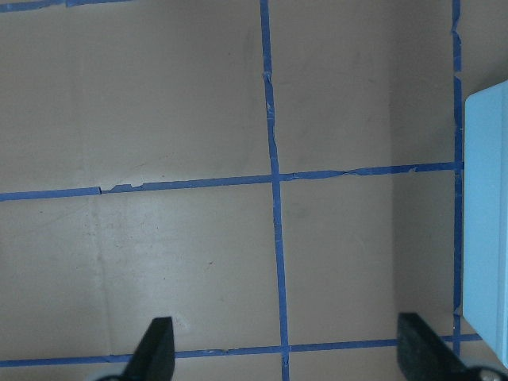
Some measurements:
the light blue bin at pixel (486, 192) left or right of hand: Right.
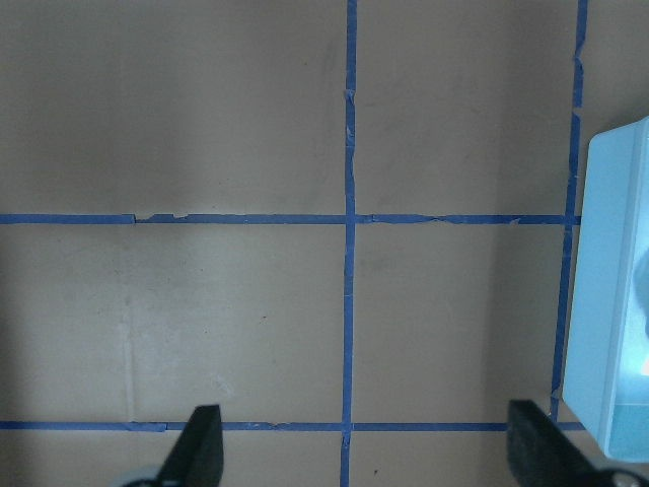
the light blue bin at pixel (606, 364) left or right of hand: Right.
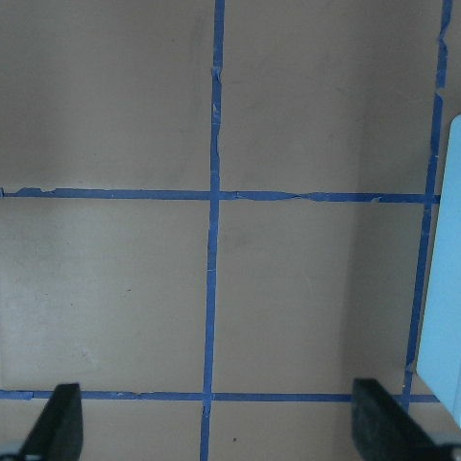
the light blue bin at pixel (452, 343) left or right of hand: Right.
